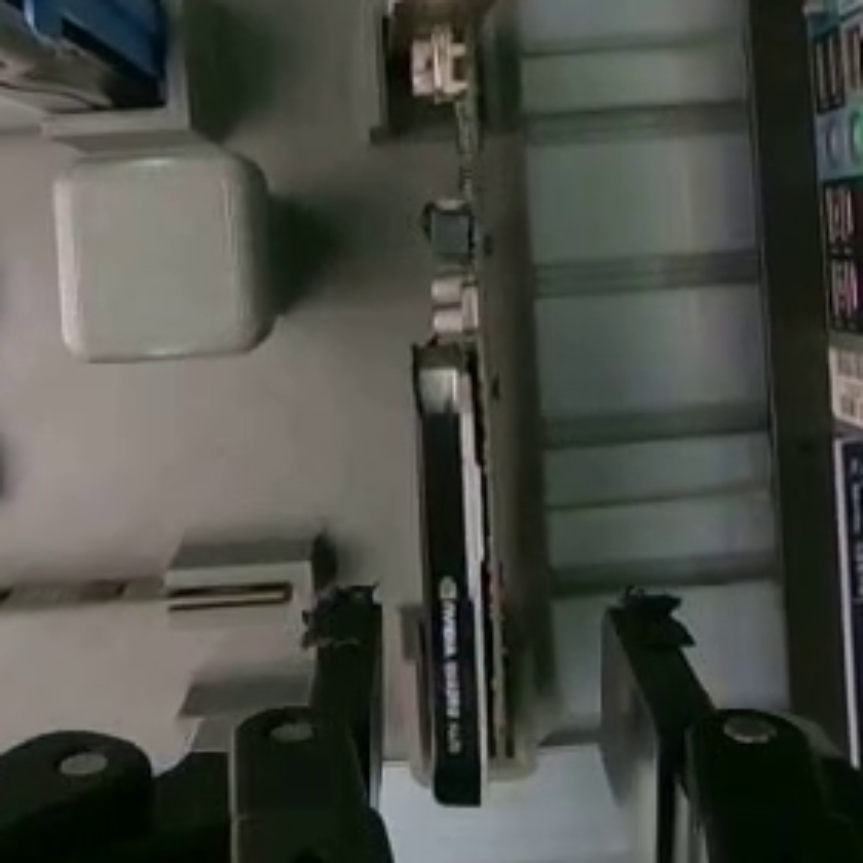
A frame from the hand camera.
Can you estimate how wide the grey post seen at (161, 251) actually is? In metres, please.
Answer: about 0.03 metres
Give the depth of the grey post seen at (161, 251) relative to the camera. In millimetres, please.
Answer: about 169 millimetres
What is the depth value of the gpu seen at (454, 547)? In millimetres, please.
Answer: about 238 millimetres
